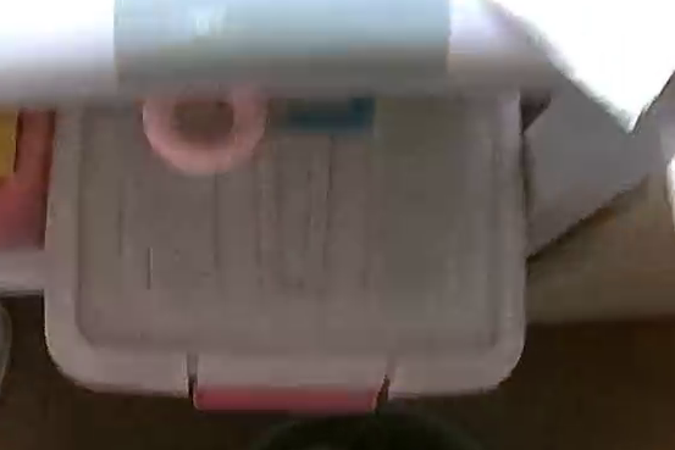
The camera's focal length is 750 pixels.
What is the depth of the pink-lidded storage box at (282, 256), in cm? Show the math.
True size ≈ 26.3 cm
Edges: (45, 266), (525, 246)
Size in the image = √((525 − 45)² + (266 − 246)²) = 480 px
Depth = focal length × true size ÷ size in the image = 750 × 26.3 ÷ 480 = 41.1 cm
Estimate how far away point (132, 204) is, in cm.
38.1
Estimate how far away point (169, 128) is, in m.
0.375
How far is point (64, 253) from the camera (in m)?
0.368
